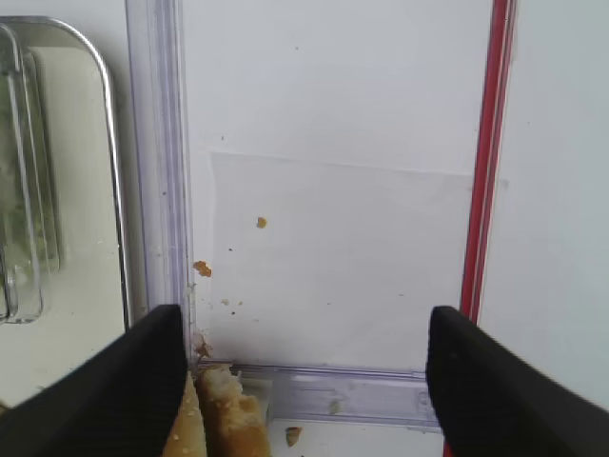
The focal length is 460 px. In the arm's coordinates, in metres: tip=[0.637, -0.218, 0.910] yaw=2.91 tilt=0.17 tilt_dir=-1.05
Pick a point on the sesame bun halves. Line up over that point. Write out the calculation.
Sesame bun halves: pixel (225, 413)
Spot straight below the gripper: (334, 210)
Gap right in the picture ≈ -0.044 m
Gap up in the picture ≈ -0.079 m
Picture right, in the arm's axes = (cos(yaw), sin(yaw)) = (cos(2.91), sin(2.91)) = (-0.973, 0.230)
Picture up, in the arm's axes = (-sin(yaw), cos(yaw)) = (-0.230, -0.973)
Move = gap right · picture right + gap up · picture up = -0.044 · (-0.973, 0.230) + (-0.079) · (-0.230, -0.973) = (0.061, 0.067) m
Target = tip + move = (0.637, -0.218) + (0.061, 0.067) = (0.698, -0.151) m
Distance to move = √(0.061² + 0.067²) = 0.091 m
Lined up already (within 0.02 m)? 0.091 ≥ 0.02, so no
